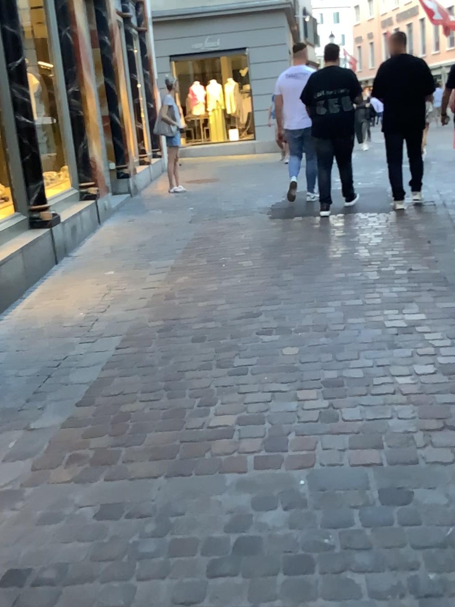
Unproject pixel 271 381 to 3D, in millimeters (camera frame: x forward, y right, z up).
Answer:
(3296, 203, -356)

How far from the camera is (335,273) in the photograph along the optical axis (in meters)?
4.97

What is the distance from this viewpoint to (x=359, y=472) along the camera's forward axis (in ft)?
7.98

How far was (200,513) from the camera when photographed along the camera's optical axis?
2.30m

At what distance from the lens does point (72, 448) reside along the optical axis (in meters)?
2.86

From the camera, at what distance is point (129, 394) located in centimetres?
334

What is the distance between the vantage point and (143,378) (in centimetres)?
353

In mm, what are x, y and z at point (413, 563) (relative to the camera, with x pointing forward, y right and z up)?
(1954, 502, -701)

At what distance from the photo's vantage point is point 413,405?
2893mm

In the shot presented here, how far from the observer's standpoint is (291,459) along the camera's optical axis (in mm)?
2576

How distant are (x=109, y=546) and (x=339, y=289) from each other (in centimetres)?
275

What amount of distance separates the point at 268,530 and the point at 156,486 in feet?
1.63

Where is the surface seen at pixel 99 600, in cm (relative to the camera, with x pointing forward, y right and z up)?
(196, -34, -80)

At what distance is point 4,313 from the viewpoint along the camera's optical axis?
16.3 ft
